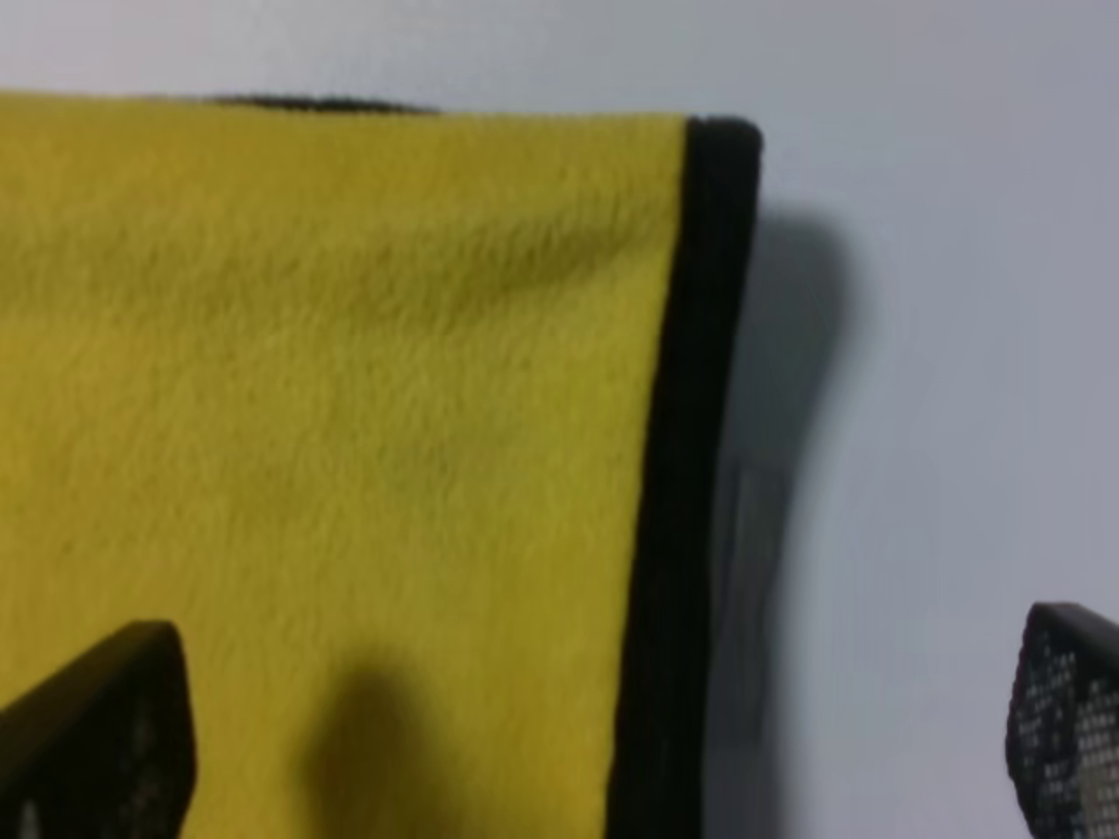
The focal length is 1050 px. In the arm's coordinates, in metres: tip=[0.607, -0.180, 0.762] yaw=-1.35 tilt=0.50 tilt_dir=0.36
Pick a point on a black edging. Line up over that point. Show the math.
Black edging: at (654, 803)
Going straight down, the gripper lands at: (602, 678)
Error right in the picture ~ 0.007 m
Error up in the picture ~ -0.015 m
Picture right, in the arm's axes = (cos(yaw), sin(yaw)) = (cos(-1.35), sin(-1.35)) = (0.219, -0.976)
Picture up, in the arm's axes = (-sin(yaw), cos(yaw)) = (0.976, 0.219)
Move = error right * picture right + error up * picture up = 0.007 * (0.219, -0.976) + (-0.015) * (0.976, 0.219) = (-0.013, -0.010) m
Goal = tip + move = (0.607, -0.180) + (-0.013, -0.010) = (0.594, -0.190) m
Length of the move = sqrt((-0.013)**2 + (-0.010)**2) = 0.016 m
Lined up before the move (within 0.02 m)? 0.016 < 0.02, so yes
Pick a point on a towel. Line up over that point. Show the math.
Towel: at (362, 385)
Going straight down, the gripper lands at: (602, 678)
Error right in the picture ~ -0.032 m
Error up in the picture ~ 0.039 m
Picture right, in the arm's axes = (cos(yaw), sin(yaw)) = (cos(-1.35), sin(-1.35)) = (0.219, -0.976)
Picture up, in the arm's axes = (-sin(yaw), cos(yaw)) = (0.976, 0.219)
Move = error right * picture right + error up * picture up = -0.032 * (0.219, -0.976) + 0.039 * (0.976, 0.219) = (0.031, 0.040) m
Goal = tip + move = (0.607, -0.180) + (0.031, 0.040) = (0.638, -0.140) m
Length of the move = sqrt(0.031**2 + 0.040**2) = 0.051 m
Lined up before the move (within 0.02 m)? 0.051 >= 0.02, so no
